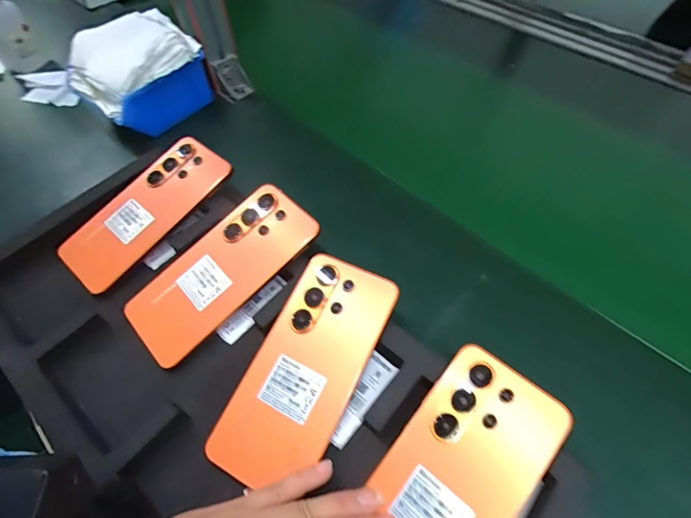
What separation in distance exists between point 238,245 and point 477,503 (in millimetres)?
259

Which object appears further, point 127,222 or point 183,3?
point 183,3

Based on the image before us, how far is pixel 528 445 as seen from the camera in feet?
0.784

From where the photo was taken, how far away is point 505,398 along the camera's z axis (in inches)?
9.89

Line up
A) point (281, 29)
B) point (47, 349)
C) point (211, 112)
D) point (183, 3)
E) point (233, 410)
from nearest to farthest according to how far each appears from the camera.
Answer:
point (233, 410) < point (47, 349) < point (183, 3) < point (211, 112) < point (281, 29)

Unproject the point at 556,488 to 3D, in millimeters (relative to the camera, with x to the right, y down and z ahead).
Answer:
(129, 140, 234)

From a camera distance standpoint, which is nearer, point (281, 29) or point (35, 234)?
point (35, 234)

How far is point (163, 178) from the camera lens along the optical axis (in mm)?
384

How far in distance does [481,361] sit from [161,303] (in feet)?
0.850

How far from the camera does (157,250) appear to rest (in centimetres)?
36.3

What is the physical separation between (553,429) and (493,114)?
1.477 m

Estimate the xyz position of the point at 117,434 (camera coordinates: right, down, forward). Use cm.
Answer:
(-16.0, 12.3, 26.8)

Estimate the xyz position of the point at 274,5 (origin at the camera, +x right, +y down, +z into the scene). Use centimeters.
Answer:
(-19.5, -69.8, 105.5)

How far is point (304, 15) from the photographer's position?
1.159m

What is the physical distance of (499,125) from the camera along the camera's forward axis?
1519 mm

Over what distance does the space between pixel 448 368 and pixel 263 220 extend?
19.7cm

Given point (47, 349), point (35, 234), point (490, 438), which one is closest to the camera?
point (490, 438)

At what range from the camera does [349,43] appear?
4.290 ft

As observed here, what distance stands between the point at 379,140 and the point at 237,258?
1456mm

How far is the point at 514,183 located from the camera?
5.650ft

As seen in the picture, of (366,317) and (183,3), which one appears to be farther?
(183,3)

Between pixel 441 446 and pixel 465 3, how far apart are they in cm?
75.3

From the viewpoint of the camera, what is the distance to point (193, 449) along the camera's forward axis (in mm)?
274
